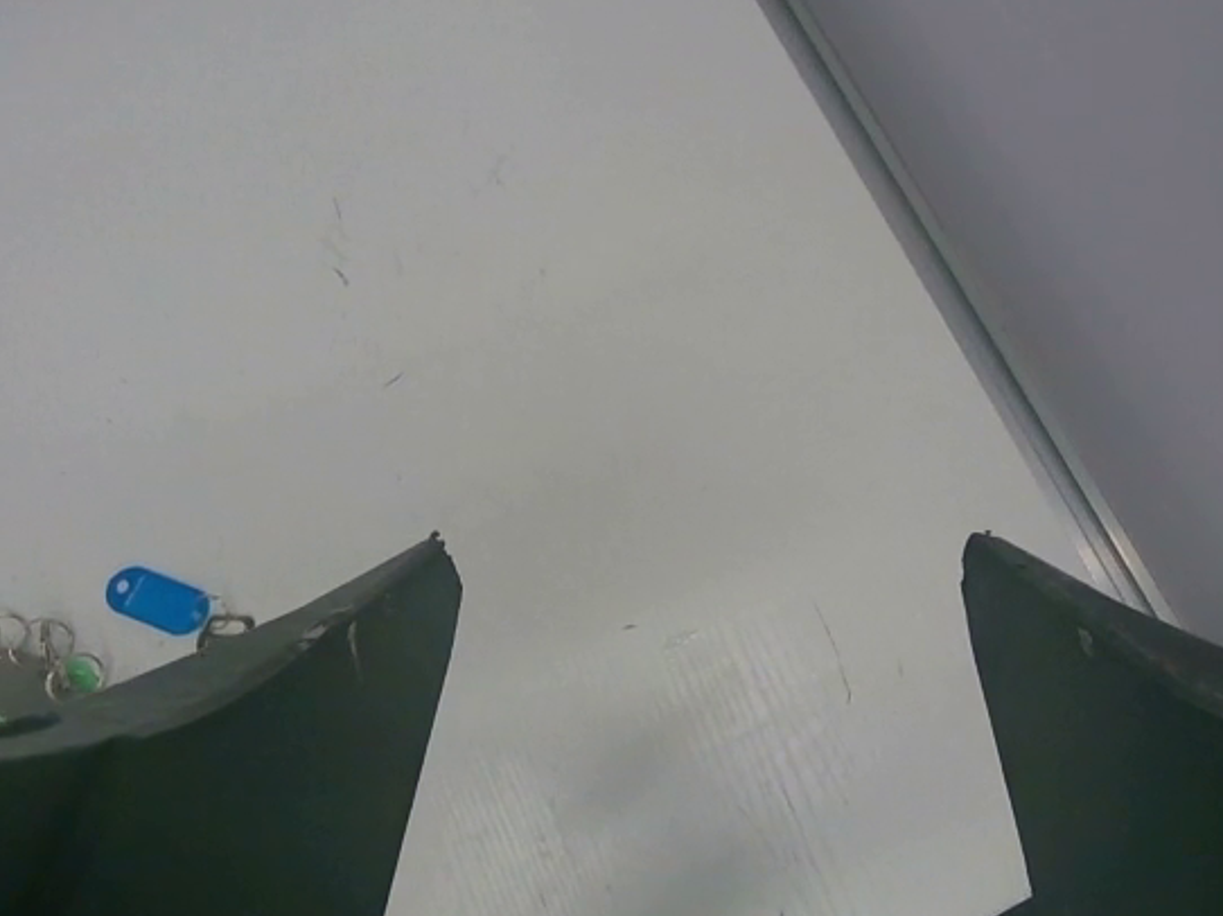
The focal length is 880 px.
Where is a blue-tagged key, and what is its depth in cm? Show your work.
Location: (143, 596)
Edges: (108, 581), (207, 620)
Size in pixels = √((207 − 108)² + (620 − 581)²) = 106 px
Real size ≈ 5.1 cm
Depth = focal length × real size / size in pixels = 880 × 5.1 / 106 = 42.3 cm
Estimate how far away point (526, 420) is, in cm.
44.2
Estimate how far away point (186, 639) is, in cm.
39.6
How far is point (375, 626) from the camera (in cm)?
11.3
